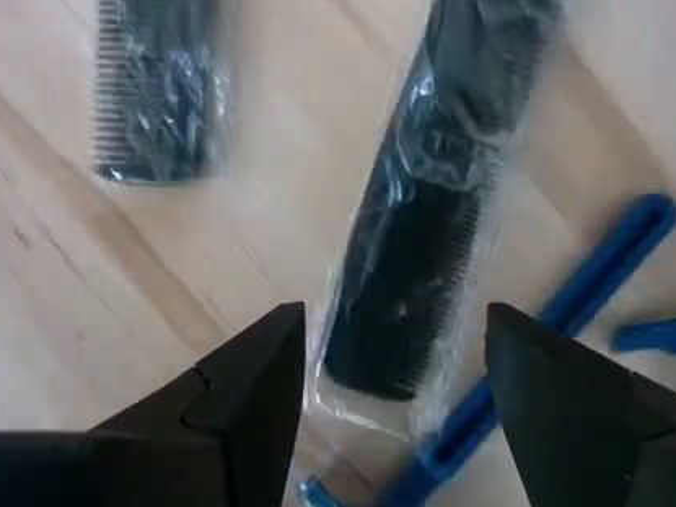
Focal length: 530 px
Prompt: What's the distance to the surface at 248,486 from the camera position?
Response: Roughly 0.068 metres from the viewpoint.

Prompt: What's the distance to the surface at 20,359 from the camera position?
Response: Roughly 0.143 metres from the viewpoint.

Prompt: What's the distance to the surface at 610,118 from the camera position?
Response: Roughly 0.130 metres from the viewpoint.

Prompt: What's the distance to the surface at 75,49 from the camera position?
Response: Roughly 0.139 metres from the viewpoint.

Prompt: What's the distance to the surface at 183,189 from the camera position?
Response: Roughly 0.139 metres from the viewpoint.

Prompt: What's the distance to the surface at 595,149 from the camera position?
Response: Roughly 0.131 metres from the viewpoint.

